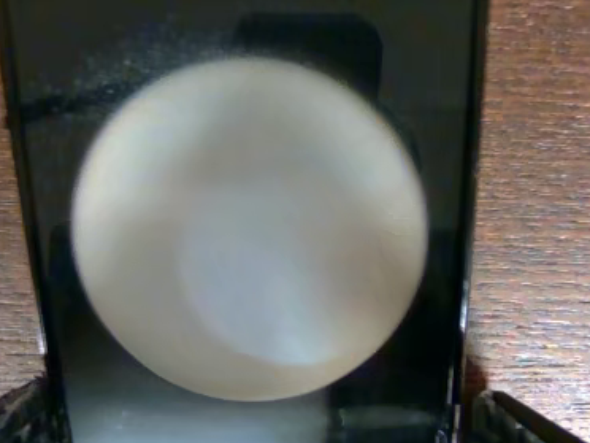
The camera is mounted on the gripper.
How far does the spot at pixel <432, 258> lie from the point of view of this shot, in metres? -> 0.09
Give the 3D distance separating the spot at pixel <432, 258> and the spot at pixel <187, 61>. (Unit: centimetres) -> 5
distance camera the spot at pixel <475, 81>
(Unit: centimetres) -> 9
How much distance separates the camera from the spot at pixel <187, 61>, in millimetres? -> 81
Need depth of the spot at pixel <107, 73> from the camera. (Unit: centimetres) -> 8
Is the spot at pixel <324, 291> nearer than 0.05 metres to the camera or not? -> no
